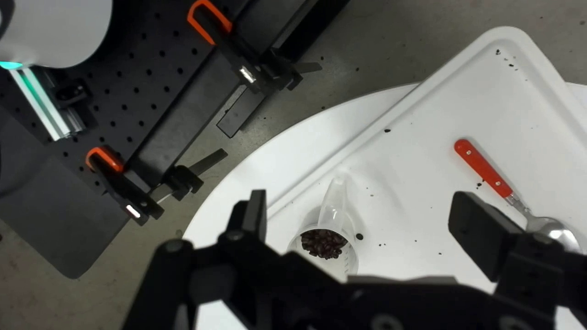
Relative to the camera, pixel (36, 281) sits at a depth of 160 cm.
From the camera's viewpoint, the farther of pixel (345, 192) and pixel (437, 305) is pixel (345, 192).
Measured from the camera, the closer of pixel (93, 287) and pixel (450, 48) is pixel (450, 48).
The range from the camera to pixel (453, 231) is 16 cm.
